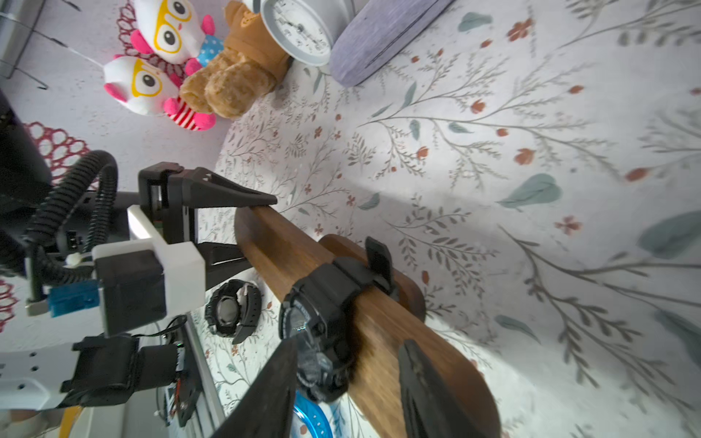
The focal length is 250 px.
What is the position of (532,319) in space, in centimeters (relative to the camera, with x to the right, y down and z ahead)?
(10.8, 5.7, 14.3)

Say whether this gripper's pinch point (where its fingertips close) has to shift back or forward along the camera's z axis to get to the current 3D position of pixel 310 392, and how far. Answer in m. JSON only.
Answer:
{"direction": "forward", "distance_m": 0.025}

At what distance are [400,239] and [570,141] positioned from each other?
0.422 feet

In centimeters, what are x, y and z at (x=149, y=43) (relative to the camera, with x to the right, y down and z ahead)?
(-40.9, -32.8, 50.4)

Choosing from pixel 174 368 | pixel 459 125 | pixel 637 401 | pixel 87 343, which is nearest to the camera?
pixel 637 401

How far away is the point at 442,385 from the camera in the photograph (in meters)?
0.070

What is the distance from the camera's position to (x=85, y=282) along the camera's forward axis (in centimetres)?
12.1

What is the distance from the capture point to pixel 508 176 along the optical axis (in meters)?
0.170

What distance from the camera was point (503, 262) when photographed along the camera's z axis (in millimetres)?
160

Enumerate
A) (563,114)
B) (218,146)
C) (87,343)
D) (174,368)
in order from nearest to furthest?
(563,114) → (87,343) → (174,368) → (218,146)

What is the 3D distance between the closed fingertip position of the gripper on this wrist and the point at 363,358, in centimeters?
2.4

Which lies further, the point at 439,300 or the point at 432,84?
the point at 432,84

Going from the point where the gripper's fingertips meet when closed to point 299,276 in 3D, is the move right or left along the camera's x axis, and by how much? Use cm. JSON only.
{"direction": "left", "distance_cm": 3.2}

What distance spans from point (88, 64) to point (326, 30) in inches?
20.41

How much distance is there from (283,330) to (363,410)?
55 mm

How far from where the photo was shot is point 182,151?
624mm

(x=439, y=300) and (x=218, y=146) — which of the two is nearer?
(x=439, y=300)

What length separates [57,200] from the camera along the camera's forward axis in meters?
0.124

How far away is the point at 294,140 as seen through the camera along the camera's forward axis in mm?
387

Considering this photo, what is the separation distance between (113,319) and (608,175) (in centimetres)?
26.9

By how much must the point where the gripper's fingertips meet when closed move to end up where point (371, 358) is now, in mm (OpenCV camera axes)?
(10, 11, 17)

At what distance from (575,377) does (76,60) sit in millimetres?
802

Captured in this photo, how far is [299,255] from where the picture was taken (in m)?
0.163

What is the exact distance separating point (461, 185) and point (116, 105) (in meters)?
0.696

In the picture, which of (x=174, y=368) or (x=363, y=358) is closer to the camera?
(x=363, y=358)

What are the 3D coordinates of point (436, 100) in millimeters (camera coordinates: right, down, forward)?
(82, -98, 225)

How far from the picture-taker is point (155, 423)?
1.557ft
